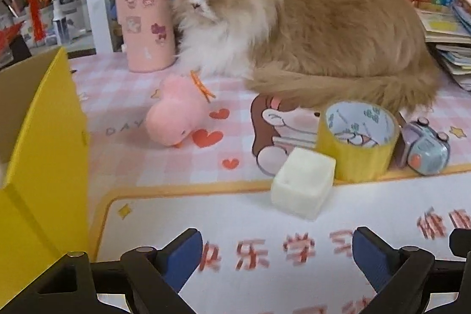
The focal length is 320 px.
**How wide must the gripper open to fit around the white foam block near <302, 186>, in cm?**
About 5 centimetres, judging by the image.

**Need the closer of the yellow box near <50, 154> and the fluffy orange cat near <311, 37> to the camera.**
I'd say the yellow box.

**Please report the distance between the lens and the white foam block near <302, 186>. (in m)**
About 0.25 metres from the camera.

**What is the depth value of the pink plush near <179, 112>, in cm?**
Its depth is about 30 centimetres.

